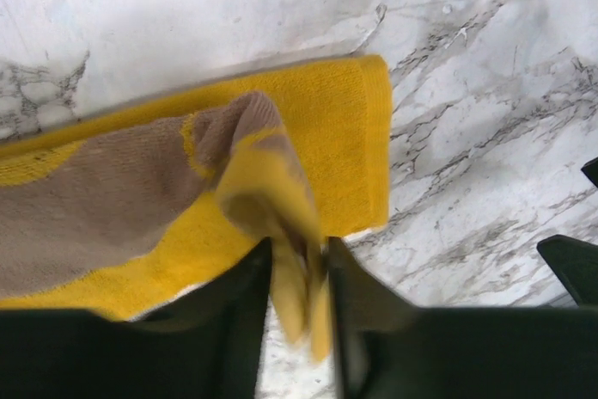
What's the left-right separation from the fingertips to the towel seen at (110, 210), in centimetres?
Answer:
8.0 cm left or so.
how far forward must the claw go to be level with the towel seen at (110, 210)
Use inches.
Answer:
0.6 in from the fingertips.
